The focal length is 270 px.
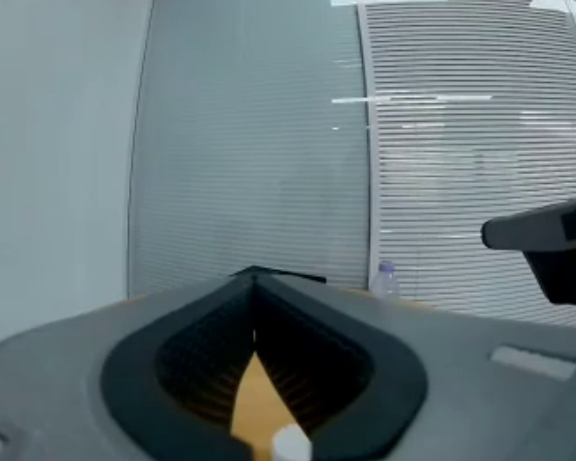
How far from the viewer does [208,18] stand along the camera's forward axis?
96.6 cm

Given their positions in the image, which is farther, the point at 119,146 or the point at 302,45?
the point at 119,146

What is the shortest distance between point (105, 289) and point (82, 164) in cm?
63.0

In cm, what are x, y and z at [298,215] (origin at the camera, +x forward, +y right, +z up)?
(104.3, 4.2, 5.6)

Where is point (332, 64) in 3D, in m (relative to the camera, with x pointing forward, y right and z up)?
(0.931, 0.199, 0.653)

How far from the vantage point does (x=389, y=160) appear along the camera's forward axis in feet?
3.172

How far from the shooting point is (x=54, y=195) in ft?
3.018

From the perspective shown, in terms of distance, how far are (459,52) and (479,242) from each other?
0.762m

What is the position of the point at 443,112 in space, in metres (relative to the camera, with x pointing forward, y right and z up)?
(0.906, 0.624, 0.418)

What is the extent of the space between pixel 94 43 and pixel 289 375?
5.370 ft

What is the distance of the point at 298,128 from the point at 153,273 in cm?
93.1

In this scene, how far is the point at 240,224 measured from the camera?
42.67 inches

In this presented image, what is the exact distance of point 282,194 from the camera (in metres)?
1.040

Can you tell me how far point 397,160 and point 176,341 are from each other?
103.6 cm

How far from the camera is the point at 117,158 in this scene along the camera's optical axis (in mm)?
1105

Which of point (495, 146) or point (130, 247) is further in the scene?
point (130, 247)

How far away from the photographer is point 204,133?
3.451 ft

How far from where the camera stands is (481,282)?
3.237ft

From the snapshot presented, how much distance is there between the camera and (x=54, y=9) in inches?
25.56

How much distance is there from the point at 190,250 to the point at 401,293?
86.7cm
